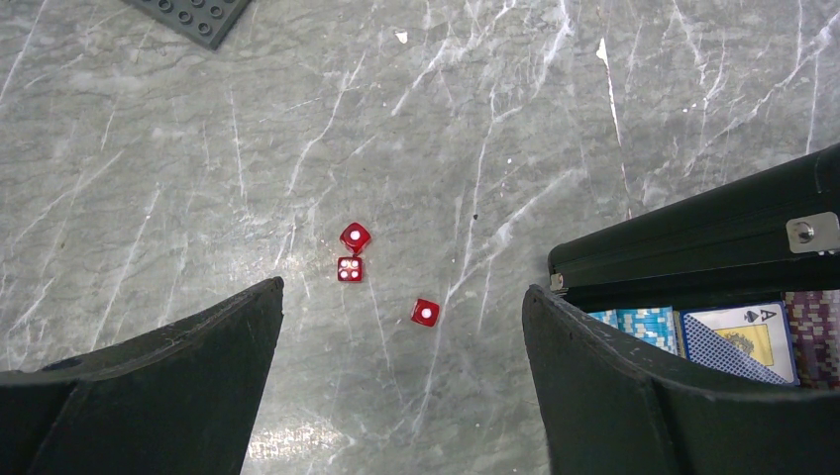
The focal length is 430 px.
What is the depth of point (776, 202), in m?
0.131
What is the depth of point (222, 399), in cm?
10.4
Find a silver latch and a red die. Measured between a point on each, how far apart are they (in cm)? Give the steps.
Silver latch: at (812, 230), depth ≈ 12.0 cm
Red die: at (427, 309), depth ≈ 31.1 cm
Gap across the image ≈ 11.8 cm
Depth gap = 31.1 − 12.0 = 19.1 cm
Straight-line distance = √(gap across the image² + depth gap²) = √(11.8² + 19.1²) = 22.5 cm
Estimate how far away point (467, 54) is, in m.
0.358
